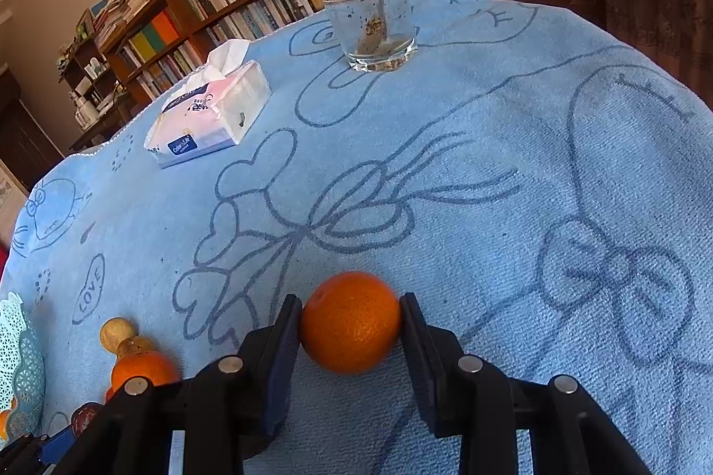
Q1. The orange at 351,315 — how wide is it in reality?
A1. approximately 33mm

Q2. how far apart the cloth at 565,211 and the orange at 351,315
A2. approximately 105mm

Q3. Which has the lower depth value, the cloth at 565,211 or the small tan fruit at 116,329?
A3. the cloth

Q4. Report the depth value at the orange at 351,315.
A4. approximately 103mm

